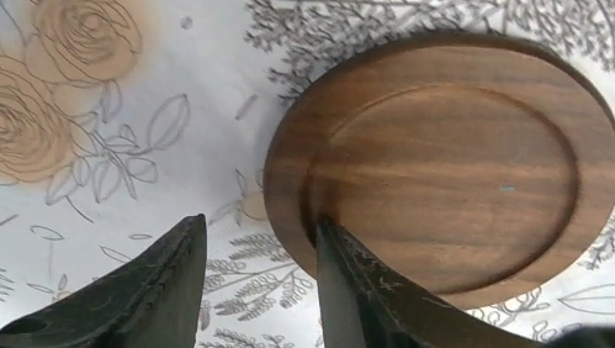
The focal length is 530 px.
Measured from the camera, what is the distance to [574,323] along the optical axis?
17.8cm

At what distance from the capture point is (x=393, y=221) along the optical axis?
0.15 metres

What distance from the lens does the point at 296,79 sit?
0.13m

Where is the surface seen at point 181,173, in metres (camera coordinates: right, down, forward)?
(-0.036, 0.000, 0.151)

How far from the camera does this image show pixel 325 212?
0.15 metres

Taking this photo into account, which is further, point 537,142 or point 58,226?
point 58,226

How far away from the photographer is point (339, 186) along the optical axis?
14.5cm

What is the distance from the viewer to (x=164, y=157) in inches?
5.83

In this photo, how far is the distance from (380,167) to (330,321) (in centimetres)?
4.2

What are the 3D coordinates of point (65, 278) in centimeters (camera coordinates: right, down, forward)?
(-8.6, 3.7, 18.3)

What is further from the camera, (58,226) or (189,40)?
(58,226)

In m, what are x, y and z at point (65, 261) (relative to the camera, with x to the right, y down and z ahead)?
(-0.084, 0.030, 0.178)

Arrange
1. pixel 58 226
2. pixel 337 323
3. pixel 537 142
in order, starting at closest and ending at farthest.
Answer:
pixel 337 323
pixel 537 142
pixel 58 226

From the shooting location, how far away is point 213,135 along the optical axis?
0.467ft

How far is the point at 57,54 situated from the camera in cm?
13.1

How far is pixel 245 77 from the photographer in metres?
0.13

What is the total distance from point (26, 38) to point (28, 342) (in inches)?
3.66

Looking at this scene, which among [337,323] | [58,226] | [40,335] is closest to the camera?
[40,335]

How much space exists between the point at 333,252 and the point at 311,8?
0.181 ft

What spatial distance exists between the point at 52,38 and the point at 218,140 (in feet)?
0.16

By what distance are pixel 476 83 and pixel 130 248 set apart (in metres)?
0.12

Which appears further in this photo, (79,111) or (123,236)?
(123,236)

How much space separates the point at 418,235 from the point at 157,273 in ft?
0.26
